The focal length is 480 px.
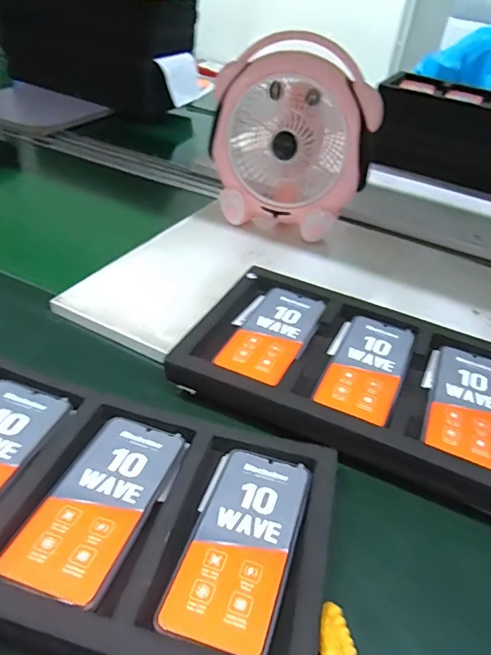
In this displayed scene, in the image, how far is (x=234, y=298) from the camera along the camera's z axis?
1.971 feet

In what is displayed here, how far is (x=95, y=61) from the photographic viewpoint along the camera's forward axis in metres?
1.521

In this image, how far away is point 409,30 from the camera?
6.870 feet

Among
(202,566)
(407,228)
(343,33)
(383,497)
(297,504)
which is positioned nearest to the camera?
(202,566)

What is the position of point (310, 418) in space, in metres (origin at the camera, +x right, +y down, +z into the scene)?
(0.063, 0.089, 0.459)

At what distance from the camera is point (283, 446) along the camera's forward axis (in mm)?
457

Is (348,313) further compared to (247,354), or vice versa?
(348,313)

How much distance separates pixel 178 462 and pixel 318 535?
0.140 m

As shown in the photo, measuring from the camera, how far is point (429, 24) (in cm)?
203.9

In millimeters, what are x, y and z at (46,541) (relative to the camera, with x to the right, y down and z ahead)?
(-147, 158, 352)

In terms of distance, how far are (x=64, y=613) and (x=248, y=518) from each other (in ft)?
0.484

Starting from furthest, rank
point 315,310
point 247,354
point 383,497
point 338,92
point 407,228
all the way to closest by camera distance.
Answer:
1. point 407,228
2. point 338,92
3. point 315,310
4. point 247,354
5. point 383,497

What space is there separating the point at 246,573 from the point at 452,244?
76.4 cm

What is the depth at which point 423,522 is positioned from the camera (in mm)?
429

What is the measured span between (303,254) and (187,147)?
2.389ft

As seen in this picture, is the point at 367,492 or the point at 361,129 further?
the point at 361,129

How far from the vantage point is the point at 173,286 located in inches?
25.65

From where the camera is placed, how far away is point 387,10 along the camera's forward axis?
213.1cm

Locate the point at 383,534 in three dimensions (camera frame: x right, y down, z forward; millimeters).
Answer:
(123, 185, 415)

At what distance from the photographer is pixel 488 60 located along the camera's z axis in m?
1.413

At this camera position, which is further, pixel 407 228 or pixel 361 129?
pixel 407 228

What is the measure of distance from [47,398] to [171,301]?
208mm

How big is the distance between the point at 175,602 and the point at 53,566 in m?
0.091
